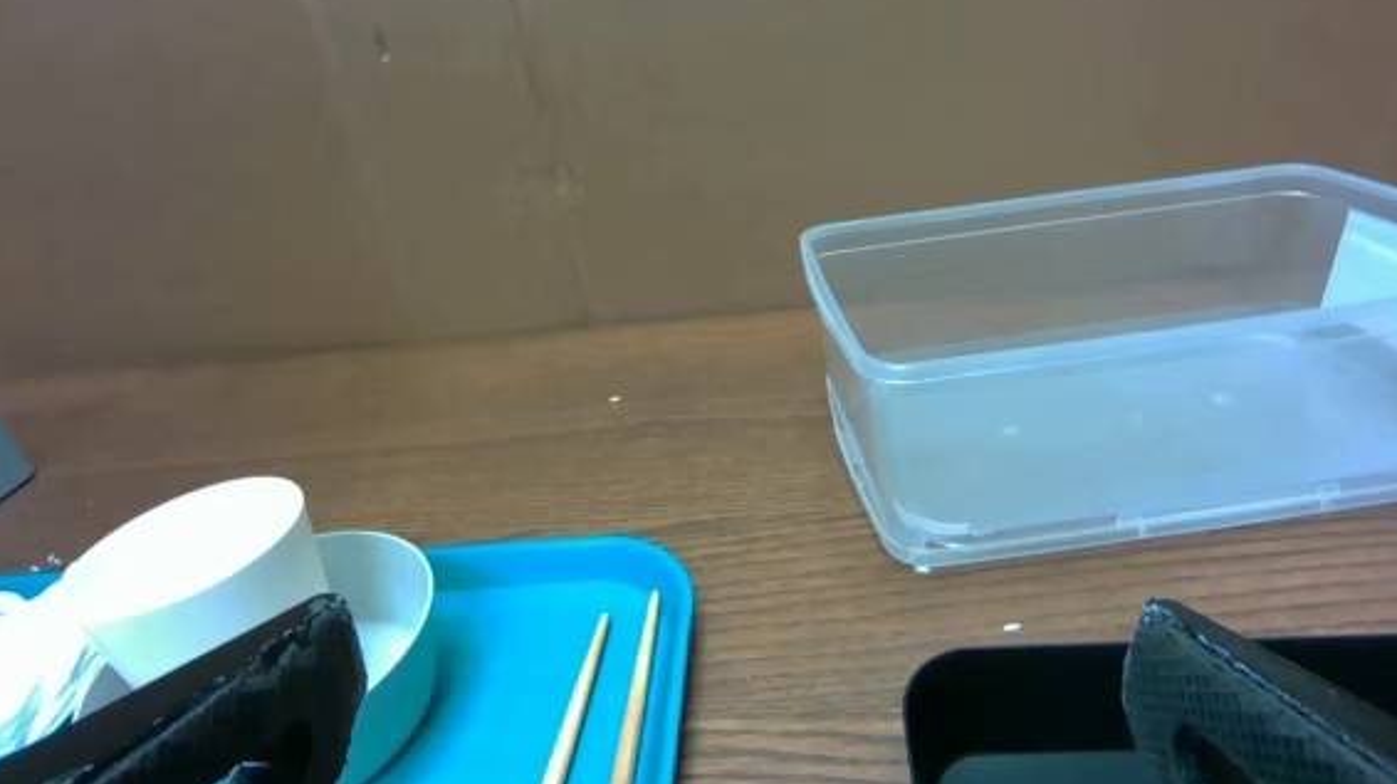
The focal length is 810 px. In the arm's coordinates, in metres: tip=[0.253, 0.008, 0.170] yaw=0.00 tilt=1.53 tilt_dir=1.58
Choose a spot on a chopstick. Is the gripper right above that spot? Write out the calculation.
Chopstick: at (589, 671)
Where the gripper would land: below the image
Offset right in the image ≈ -0.082 m
Offset up in the image ≈ 0.156 m
Image right, in the arm's axes = (cos(yaw), sin(yaw)) = (cos(0.00), sin(0.00)) = (1.000, 0.000)
Image up, in the arm's axes = (-sin(yaw), cos(yaw)) = (0.000, 1.000)
Move = offset right × image right + offset up × image up = -0.082 × (1.000, 0.000) + 0.156 × (0.000, 1.000) = (-0.082, 0.156) m
Target = tip + move = (0.253, 0.008) + (-0.082, 0.156) = (0.171, 0.164) m
Length of the move = √((-0.082)² + 0.156²) = 0.176 m
Lined up (within 0.02 m)? 0.176 ≥ 0.02, so no
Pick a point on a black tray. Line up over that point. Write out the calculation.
Black tray: at (1012, 708)
Where the gripper would land: below the image
Offset right in the image ≈ 0.071 m
Offset up in the image ≈ 0.113 m
Image right, in the arm's axes = (cos(yaw), sin(yaw)) = (cos(0.00), sin(0.00)) = (1.000, 0.000)
Image up, in the arm's axes = (-sin(yaw), cos(yaw)) = (0.000, 1.000)
Move = offset right × image right + offset up × image up = 0.071 × (1.000, 0.000) + 0.113 × (0.000, 1.000) = (0.071, 0.113) m
Target = tip + move = (0.253, 0.008) + (0.071, 0.113) = (0.324, 0.121) m
Length of the move = √(0.071² + 0.113²) = 0.133 m
Already lined up (within 0.02 m)? 0.133 ≥ 0.02, so no
